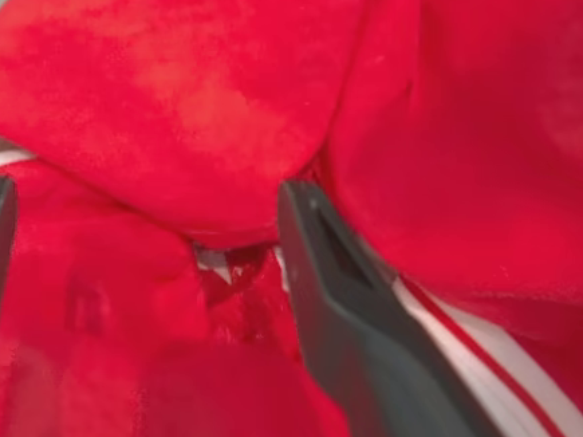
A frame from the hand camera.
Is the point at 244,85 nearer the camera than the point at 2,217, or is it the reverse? the point at 2,217
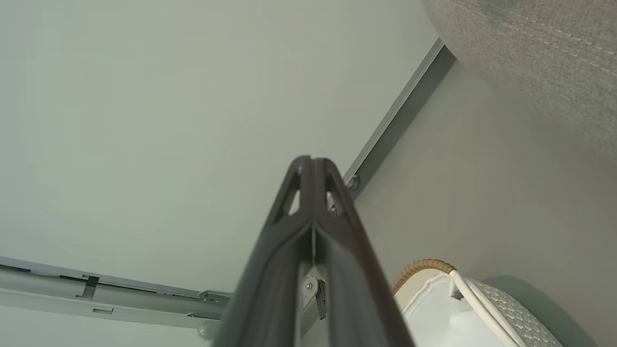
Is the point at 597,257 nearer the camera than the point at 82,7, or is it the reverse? the point at 597,257
